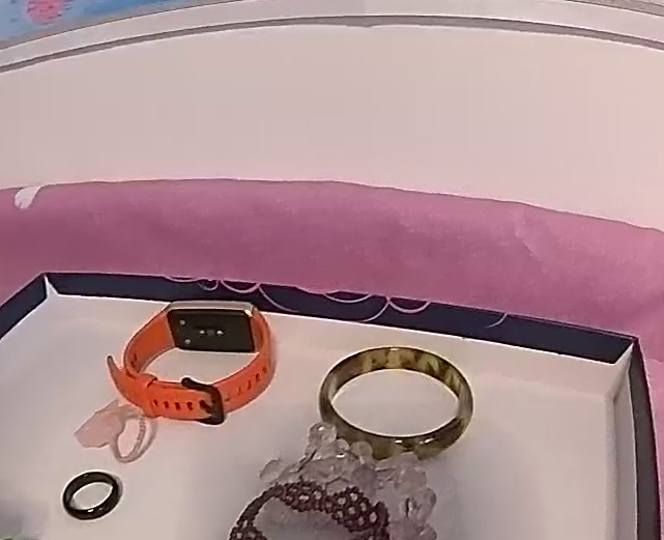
farthest of pixel (x=34, y=98) and pixel (x=606, y=186): Pixel (x=34, y=98).
pixel (x=44, y=294) camera distance: 12.7 inches.
camera depth of pixel (x=617, y=178): 12.1 inches.
straight-line distance pixel (x=34, y=98) to pixel (x=606, y=186): 14.2 inches.
pixel (x=451, y=292) camera range: 13.3 inches.
pixel (x=88, y=43) / pixel (x=44, y=294) distance: 6.6 inches.
